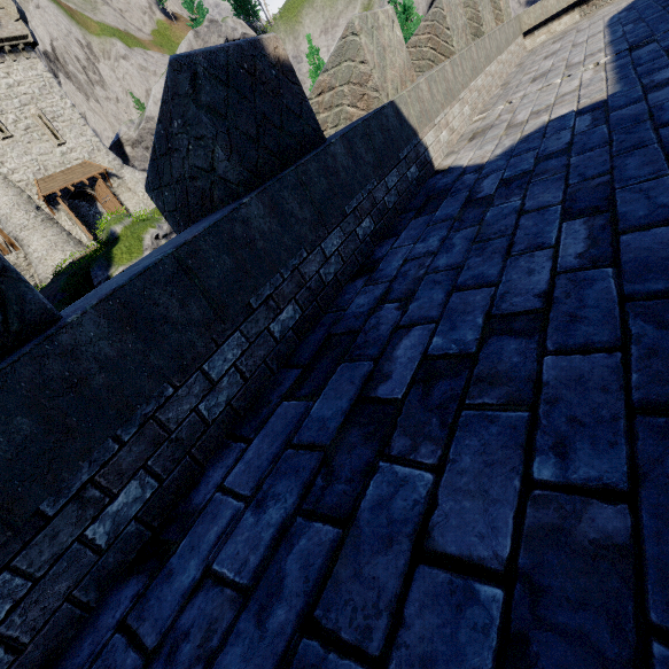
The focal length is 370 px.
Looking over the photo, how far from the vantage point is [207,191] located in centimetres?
312

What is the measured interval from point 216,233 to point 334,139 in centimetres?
176

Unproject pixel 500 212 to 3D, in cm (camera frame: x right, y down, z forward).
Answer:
(133, -97, 297)

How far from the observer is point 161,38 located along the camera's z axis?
56.8m

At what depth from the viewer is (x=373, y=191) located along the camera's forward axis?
3.86 meters

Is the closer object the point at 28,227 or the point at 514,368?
the point at 514,368

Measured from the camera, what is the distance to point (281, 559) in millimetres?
1385

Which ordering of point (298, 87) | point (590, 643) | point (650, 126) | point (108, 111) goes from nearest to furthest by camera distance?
point (590, 643) < point (650, 126) < point (298, 87) < point (108, 111)

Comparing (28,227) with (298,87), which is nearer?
(298,87)

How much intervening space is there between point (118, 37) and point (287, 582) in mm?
72992

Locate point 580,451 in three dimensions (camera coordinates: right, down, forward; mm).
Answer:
(795, 380, 1196)

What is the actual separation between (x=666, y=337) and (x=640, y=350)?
0.33 feet

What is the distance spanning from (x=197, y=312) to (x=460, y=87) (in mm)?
6581

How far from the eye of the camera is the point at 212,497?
1.84m

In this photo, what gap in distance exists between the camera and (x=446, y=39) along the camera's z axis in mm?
7280

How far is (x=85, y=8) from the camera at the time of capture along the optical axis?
52279 mm

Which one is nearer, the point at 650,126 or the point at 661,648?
the point at 661,648

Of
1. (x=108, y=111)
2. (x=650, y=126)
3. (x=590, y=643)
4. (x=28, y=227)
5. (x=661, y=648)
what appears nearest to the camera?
(x=661, y=648)

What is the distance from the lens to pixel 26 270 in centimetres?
2836

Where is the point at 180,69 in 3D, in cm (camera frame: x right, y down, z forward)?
(-107, -183, 255)

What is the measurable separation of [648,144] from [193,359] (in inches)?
138

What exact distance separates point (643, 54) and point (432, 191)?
133 inches

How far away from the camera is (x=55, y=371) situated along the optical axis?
5.27ft
